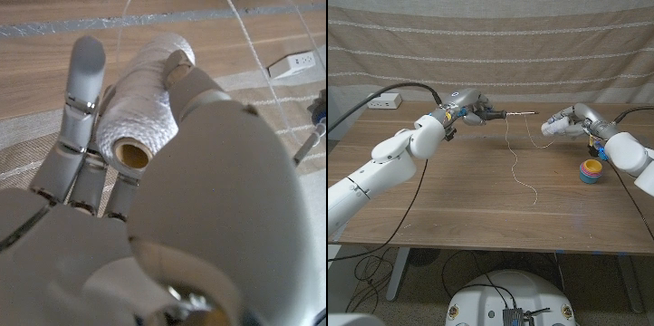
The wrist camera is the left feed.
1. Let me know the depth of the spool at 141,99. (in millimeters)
Maybe 103 millimeters.
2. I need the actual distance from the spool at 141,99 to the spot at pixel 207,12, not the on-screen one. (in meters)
I get 0.315 meters.
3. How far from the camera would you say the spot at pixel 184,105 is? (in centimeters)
I'd say 8.7 centimeters.
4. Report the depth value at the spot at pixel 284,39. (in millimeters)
Its depth is about 588 millimeters.
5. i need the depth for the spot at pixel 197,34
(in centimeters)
About 38.7 centimeters.
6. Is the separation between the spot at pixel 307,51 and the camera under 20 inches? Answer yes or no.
no
